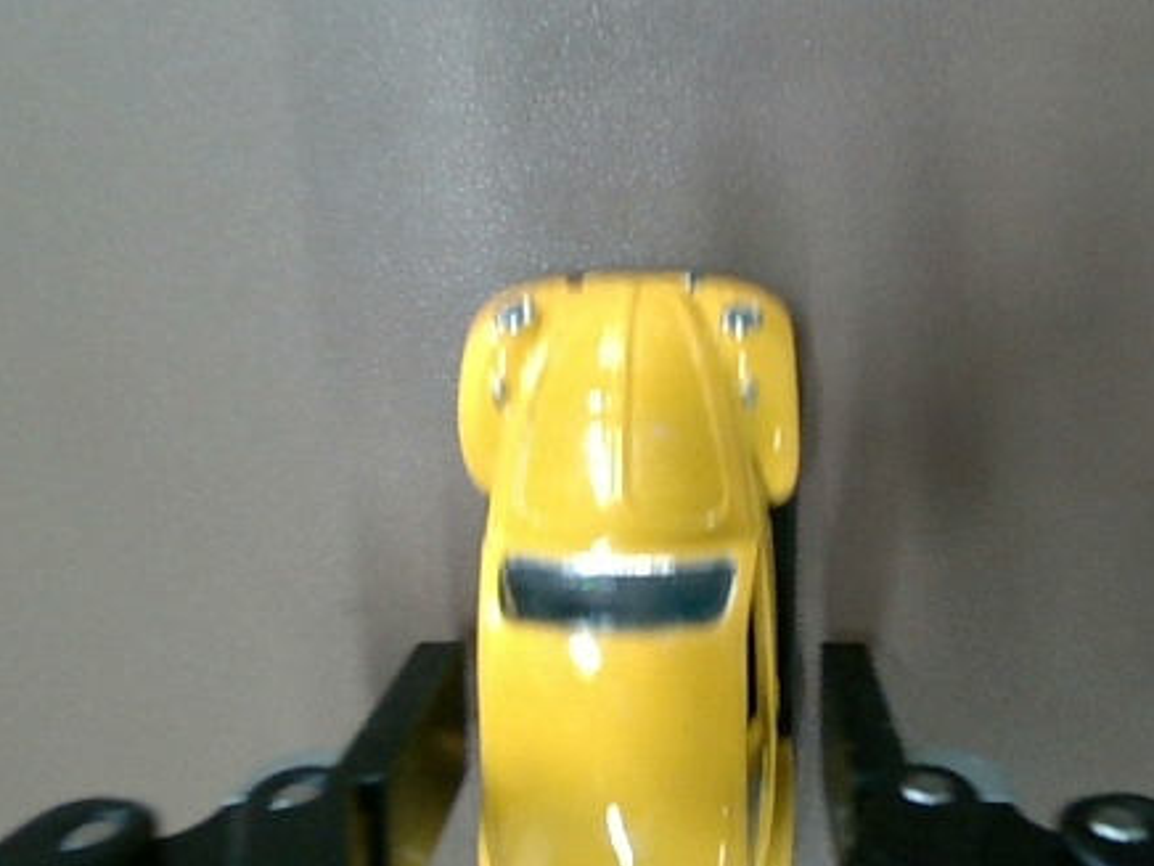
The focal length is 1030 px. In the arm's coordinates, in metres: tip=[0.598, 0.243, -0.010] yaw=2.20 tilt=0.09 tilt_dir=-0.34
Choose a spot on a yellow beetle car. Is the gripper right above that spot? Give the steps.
Yellow beetle car: at (625, 602)
Spot straight below the gripper: (640, 693)
Offset right in the image ≈ 0.004 m
Offset up in the image ≈ 0.031 m
Image right, in the arm's axes = (cos(yaw), sin(yaw)) = (cos(2.20), sin(2.20)) = (-0.589, 0.808)
Image up, in the arm's axes = (-sin(yaw), cos(yaw)) = (-0.808, -0.589)
Move = offset right × image right + offset up × image up = 0.004 × (-0.589, 0.808) + 0.031 × (-0.808, -0.589) = (-0.027, -0.015) m
Target = tip + move = (0.598, 0.243) + (-0.027, -0.015) = (0.571, 0.228) m
Length of the move = √((-0.027)² + (-0.015)²) = 0.031 m
Lined up (within 0.02 m)? 0.031 ≥ 0.02, so no
